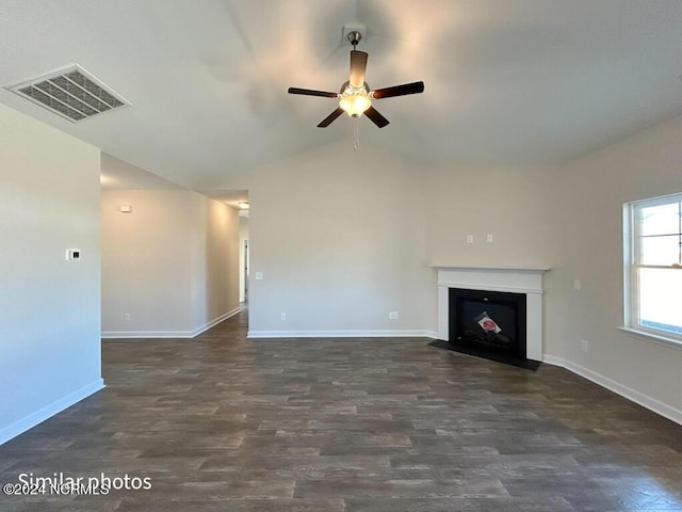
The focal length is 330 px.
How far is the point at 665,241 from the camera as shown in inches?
124

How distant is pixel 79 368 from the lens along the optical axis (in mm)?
3338

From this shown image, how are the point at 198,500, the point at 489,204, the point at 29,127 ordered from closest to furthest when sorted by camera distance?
the point at 198,500
the point at 29,127
the point at 489,204

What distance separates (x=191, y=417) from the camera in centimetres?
296

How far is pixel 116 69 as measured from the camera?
2.59 m

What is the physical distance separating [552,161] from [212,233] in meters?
5.89

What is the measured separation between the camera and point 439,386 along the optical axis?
3.64m

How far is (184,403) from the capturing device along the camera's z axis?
10.6 feet

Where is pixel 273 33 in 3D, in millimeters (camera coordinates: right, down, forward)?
(-592, -1944, 2883)

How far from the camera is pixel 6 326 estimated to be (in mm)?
2617

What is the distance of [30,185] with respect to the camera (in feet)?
9.19

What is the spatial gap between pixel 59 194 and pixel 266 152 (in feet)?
9.51

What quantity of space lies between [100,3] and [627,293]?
16.9 ft

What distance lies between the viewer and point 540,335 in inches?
180

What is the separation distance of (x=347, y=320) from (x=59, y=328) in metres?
3.94

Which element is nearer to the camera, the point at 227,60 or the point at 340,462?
the point at 340,462

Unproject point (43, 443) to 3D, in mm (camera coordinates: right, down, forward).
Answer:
(-2312, 1451, 2557)

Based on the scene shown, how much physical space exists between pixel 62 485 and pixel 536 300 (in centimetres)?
524

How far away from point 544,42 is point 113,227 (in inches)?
255

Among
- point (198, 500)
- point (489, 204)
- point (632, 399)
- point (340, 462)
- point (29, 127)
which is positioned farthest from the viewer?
point (489, 204)

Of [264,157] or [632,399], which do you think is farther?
[264,157]

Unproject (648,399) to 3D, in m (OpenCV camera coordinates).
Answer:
(2.91, 1.36, 3.12)
